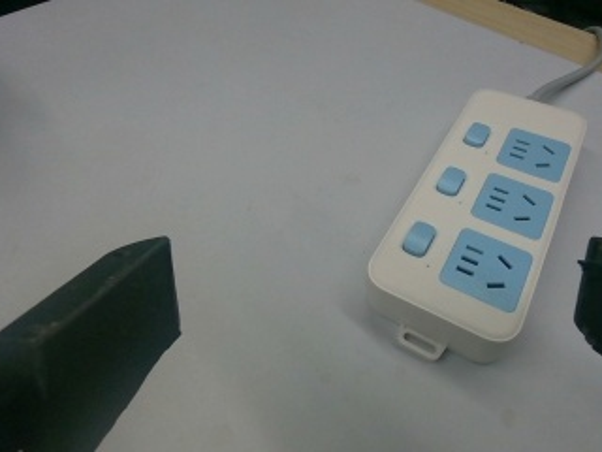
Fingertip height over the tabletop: 9.5 centimeters
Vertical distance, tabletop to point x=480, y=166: 2.9 centimeters
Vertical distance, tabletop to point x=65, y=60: 0.0 centimeters
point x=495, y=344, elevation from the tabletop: 2.5 centimeters
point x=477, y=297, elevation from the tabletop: 2.9 centimeters
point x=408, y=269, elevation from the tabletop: 2.8 centimeters
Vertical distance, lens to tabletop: 18.9 centimeters
